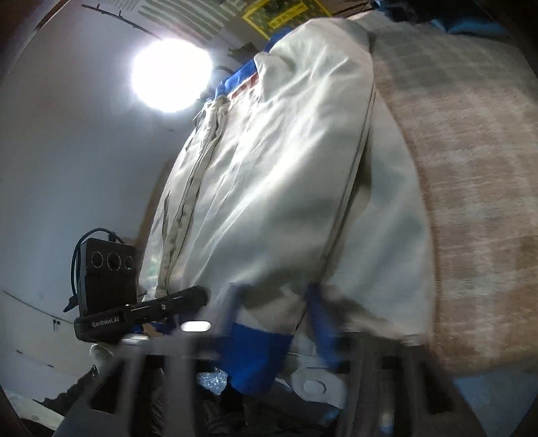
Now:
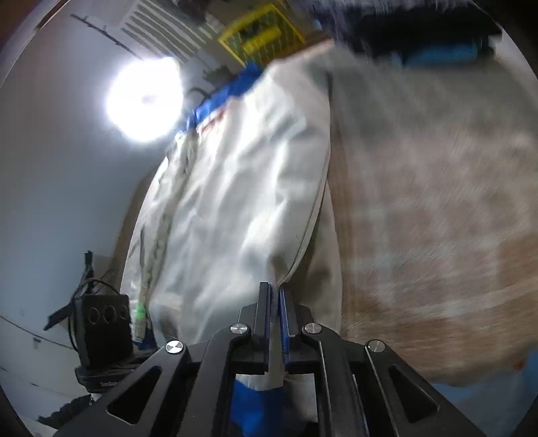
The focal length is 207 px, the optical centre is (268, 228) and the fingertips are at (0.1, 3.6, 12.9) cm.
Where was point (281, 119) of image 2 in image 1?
[322, 57]
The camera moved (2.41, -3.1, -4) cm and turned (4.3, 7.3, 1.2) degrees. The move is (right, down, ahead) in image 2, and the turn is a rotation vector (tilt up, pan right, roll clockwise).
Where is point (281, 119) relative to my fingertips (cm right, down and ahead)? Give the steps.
Match in image 1: (322, 57)
Lens distortion: too large to triangulate
Depth by eye ≈ 20.2 cm
Right of the camera ≈ 1.4 cm
Down from the camera ≈ -11.9 cm
Offset = (right, down, depth) - fingertips = (1.4, -11.9, 20.2) - (0.1, 3.6, 12.9) = (1.3, -15.5, 7.3) cm
If I closed now, would that point be between the fingertips? no
